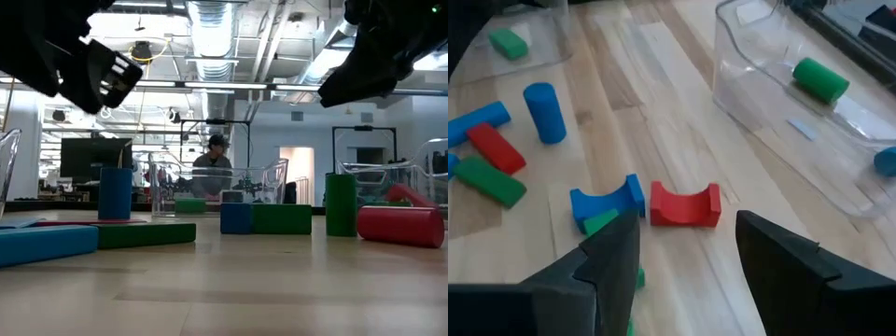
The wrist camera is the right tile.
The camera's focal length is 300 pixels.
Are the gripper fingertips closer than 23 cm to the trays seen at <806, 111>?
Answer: Nope
